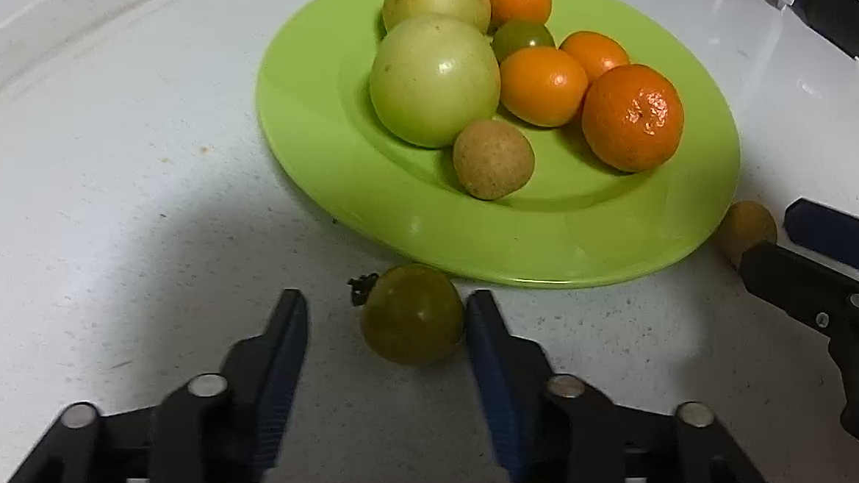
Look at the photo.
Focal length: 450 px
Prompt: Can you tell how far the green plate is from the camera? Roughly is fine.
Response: 13 cm

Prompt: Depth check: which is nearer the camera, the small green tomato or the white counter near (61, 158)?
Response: The small green tomato

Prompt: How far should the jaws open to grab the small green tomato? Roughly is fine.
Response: 3 cm

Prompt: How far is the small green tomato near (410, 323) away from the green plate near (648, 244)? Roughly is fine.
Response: 8 cm

